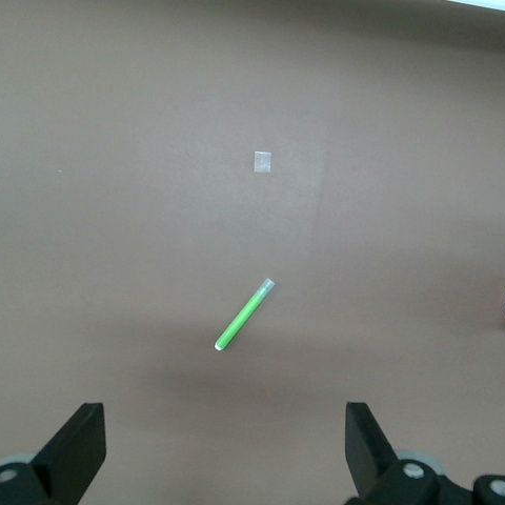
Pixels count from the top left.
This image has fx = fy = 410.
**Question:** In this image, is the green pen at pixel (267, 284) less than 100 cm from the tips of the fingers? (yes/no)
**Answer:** yes

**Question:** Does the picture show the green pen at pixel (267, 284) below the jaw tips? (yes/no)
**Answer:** no

